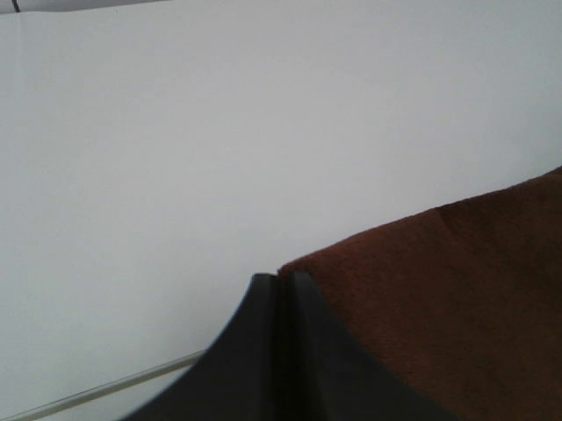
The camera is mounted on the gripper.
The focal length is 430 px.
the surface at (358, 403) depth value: 6.3 cm
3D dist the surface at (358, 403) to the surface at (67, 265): 24.0 cm
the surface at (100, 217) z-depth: 29.0 cm
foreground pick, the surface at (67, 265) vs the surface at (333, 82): the surface at (67, 265)
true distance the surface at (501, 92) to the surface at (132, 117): 35.2 cm
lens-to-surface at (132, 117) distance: 39.3 cm
